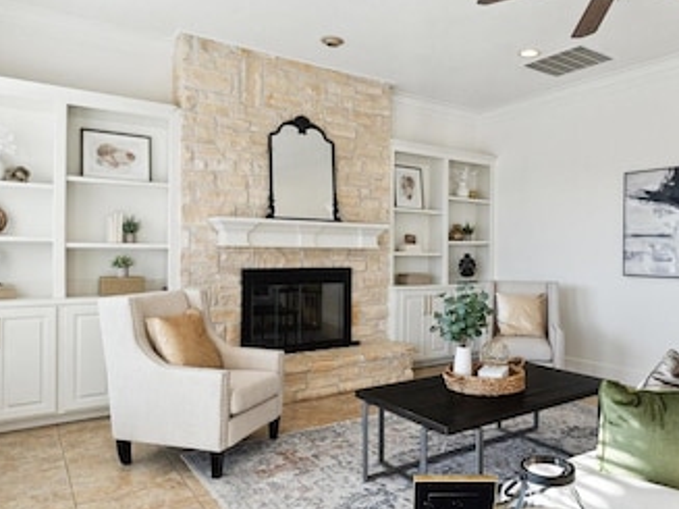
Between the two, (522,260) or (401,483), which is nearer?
(401,483)

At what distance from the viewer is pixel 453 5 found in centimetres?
356

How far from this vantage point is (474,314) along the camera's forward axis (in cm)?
296

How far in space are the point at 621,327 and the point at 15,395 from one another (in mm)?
4592

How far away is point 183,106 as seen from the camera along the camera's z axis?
436 centimetres

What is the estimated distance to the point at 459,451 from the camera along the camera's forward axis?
3.12 meters

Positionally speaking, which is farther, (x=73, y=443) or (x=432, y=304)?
(x=432, y=304)

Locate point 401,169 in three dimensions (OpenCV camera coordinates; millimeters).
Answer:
(677, -868, 5708)

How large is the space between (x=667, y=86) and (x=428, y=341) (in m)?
3.11

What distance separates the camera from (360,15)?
383cm

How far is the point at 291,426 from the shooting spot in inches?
148

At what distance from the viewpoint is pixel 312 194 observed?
4.93 metres

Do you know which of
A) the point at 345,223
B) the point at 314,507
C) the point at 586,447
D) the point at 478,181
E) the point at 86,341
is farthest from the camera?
the point at 478,181

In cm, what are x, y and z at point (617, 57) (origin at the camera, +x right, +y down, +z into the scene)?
(225, -158, 427)

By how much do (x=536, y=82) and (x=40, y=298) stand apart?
14.4 feet

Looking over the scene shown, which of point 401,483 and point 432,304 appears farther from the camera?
point 432,304

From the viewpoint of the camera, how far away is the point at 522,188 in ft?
18.5

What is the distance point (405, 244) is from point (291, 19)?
258cm

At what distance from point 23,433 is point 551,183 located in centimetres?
474

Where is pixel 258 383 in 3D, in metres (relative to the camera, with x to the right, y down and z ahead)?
(-0.43, 0.73, 3.21)

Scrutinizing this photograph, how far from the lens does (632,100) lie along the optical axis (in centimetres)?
458

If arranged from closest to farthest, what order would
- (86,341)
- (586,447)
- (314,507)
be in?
1. (314,507)
2. (586,447)
3. (86,341)

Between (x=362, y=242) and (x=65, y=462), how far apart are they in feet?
9.22
